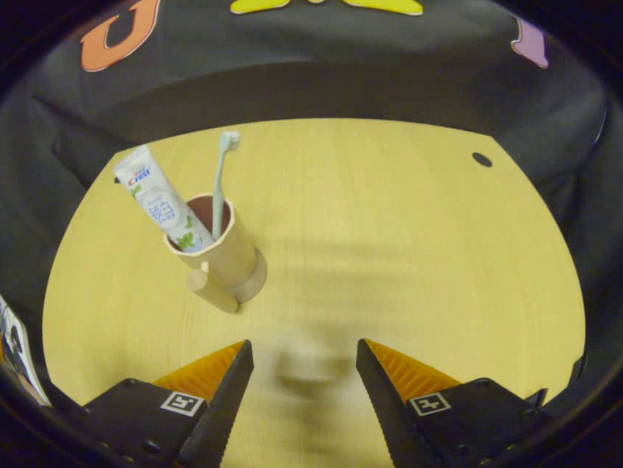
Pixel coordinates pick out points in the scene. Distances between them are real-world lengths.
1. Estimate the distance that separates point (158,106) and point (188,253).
43.4 centimetres.
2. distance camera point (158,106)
35.5 centimetres.
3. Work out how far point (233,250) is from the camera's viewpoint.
17.9 centimetres.
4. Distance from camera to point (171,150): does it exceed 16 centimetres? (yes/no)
Yes.
